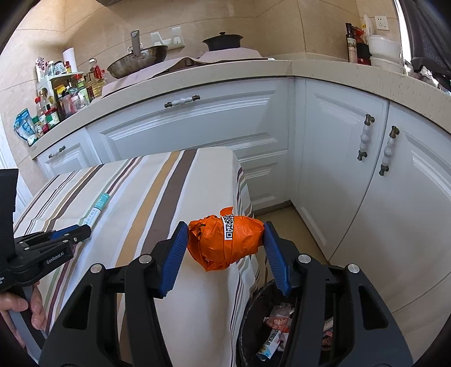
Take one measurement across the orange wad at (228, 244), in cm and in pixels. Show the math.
Real size ≈ 3.4 cm
Edge pixels: (217, 216), (235, 262)
Apparent size = √((235 − 217)² + (262 − 216)²) = 49 px
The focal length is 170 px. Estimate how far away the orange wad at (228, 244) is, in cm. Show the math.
Depth = focal length × real size / apparent size = 170 × 3.4 / 49 = 11.8 cm
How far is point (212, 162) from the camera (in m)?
0.310
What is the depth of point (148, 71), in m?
0.521
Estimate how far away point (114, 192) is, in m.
0.279
